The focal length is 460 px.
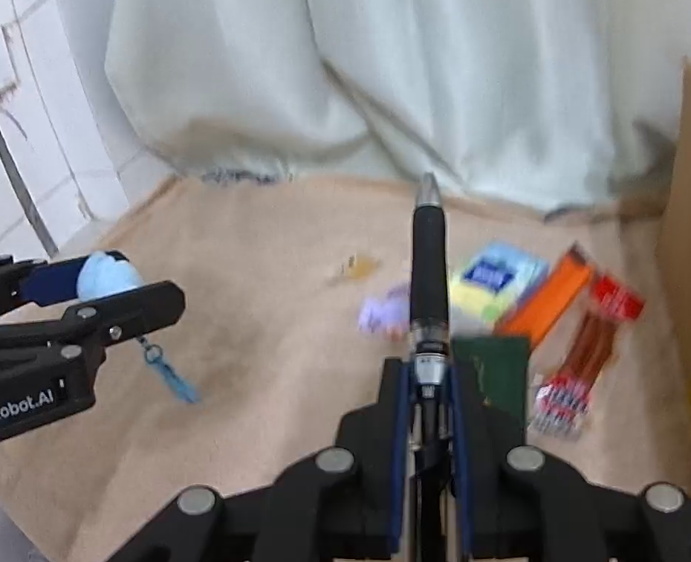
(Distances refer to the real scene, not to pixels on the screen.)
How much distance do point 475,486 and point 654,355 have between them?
0.798ft

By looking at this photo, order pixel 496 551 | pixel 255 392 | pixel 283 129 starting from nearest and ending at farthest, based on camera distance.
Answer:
pixel 496 551 → pixel 255 392 → pixel 283 129

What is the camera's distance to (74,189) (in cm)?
57.4

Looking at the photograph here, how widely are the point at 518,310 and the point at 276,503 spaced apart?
0.813 ft

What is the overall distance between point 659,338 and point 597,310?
0.05 meters

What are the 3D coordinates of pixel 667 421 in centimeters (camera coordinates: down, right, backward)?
(8.6, 18.1, -20.7)

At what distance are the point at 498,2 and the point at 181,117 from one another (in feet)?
1.11

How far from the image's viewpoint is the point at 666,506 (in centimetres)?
5.4

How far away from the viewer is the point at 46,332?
123 millimetres

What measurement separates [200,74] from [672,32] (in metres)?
0.42

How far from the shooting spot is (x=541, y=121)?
376 mm

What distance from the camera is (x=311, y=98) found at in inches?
16.89

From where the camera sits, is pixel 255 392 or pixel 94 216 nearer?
pixel 255 392

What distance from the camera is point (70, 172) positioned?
0.56 metres

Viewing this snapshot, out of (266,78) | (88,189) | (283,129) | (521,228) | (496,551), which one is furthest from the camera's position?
(88,189)

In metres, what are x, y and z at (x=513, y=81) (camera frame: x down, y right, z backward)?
(-0.178, 0.145, -0.358)

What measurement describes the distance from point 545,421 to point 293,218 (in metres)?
0.32

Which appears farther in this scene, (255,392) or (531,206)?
(531,206)

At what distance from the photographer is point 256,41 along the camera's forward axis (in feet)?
1.23

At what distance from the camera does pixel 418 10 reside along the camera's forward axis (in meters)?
0.33

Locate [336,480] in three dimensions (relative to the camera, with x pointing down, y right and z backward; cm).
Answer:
(3.5, -0.3, -7.5)

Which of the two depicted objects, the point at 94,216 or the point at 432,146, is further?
the point at 94,216

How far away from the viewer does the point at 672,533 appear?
49 millimetres
